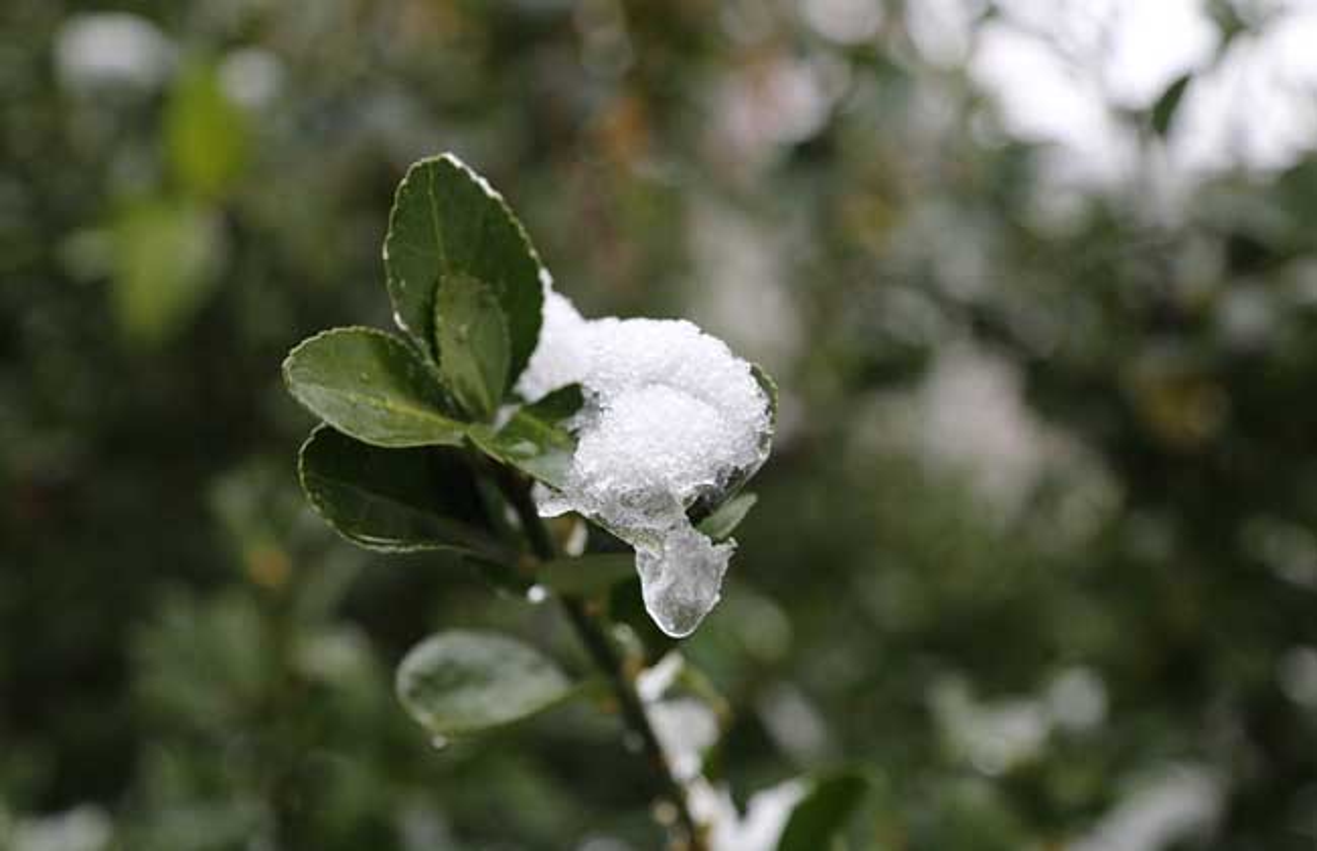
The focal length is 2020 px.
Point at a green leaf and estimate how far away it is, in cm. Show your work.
Pixel: (460, 246)
Endpoints: (408, 171), (527, 359)
Apparent size = √((527 − 408)² + (359 − 171)²) = 222 px
True size ≈ 2.8 cm
Distance = focal length × true size / apparent size = 2020 × 2.8 / 222 = 25.5 cm
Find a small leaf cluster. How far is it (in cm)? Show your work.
Pixel: (473, 458)
Endpoints: (400, 185), (691, 835)
Apparent size = √((691 − 400)² + (835 − 185)²) = 712 px
True size ≈ 9.0 cm
Distance = focal length × true size / apparent size = 2020 × 9.0 / 712 = 25.5 cm
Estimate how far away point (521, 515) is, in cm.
26.5
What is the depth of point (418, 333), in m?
0.26
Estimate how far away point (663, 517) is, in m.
0.24
